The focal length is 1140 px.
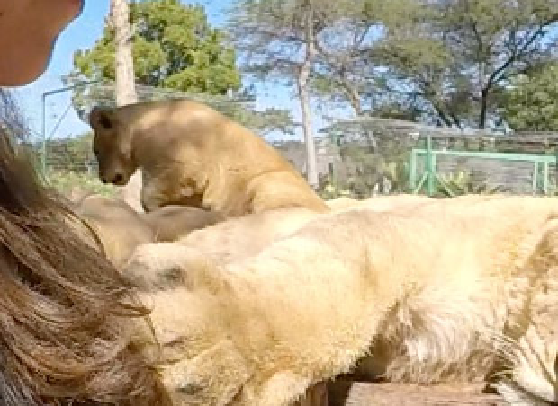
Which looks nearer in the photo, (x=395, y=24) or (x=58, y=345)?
(x=58, y=345)

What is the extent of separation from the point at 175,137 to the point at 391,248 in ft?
5.20

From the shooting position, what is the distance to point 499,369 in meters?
2.41

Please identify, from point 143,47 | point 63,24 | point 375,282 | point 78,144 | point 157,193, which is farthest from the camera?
point 143,47

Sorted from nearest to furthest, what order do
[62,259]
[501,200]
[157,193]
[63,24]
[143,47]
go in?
[63,24]
[62,259]
[501,200]
[157,193]
[143,47]

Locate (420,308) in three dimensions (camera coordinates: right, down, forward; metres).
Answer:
(0.29, 0.22, 2.34)

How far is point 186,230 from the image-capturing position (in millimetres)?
2660

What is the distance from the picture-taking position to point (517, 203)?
106 inches

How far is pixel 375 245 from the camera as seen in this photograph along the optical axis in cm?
220

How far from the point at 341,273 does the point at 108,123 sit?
2.01 m

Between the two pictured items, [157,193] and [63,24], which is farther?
[157,193]

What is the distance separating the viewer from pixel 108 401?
50.3 inches

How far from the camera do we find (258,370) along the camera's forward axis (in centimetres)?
173

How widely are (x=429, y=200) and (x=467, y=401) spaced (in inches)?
26.5

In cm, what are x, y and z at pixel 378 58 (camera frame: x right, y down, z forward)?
(314, -456, 3614)

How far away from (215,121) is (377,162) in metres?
17.7

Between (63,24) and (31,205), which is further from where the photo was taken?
(31,205)

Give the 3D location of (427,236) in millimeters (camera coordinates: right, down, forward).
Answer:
(317, 72, 2442)

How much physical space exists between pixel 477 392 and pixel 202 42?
103 feet

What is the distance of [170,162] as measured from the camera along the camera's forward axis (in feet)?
12.1

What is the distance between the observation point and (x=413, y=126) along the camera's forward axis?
21.4 m

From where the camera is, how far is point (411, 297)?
90.8 inches

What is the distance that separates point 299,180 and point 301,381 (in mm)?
1831
